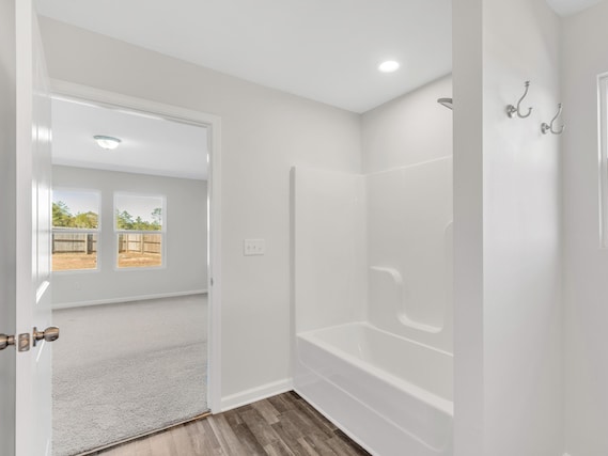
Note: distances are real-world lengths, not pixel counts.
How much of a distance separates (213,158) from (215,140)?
0.13m

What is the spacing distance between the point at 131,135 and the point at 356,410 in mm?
3942

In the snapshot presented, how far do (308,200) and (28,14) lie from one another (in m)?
1.90

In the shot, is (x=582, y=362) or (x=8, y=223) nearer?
(x=8, y=223)

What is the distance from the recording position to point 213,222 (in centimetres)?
221

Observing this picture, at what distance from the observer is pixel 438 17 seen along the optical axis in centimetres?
168

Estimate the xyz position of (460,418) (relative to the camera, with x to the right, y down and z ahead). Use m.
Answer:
(0.63, 0.76, 1.22)

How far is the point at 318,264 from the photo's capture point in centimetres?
264

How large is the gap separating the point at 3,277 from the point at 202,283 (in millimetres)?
5813

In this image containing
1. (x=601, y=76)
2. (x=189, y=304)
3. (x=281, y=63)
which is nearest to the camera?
(x=601, y=76)

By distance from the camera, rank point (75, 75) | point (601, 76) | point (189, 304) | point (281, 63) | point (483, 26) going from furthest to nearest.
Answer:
1. point (189, 304)
2. point (281, 63)
3. point (75, 75)
4. point (601, 76)
5. point (483, 26)

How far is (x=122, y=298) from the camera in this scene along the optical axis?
5.94m

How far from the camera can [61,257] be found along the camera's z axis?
18.3 ft

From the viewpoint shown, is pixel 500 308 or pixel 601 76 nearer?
pixel 500 308

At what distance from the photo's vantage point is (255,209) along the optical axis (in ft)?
7.87

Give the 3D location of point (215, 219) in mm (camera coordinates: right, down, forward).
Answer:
(-618, -60, 2210)

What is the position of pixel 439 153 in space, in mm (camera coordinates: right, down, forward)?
(1015, -559, 2290)

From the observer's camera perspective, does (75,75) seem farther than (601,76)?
Yes

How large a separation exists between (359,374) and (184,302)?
484cm

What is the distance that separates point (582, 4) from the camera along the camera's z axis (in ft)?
5.06

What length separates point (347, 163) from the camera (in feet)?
9.58

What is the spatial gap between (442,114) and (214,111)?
5.46ft

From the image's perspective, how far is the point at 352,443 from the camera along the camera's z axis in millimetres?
1847
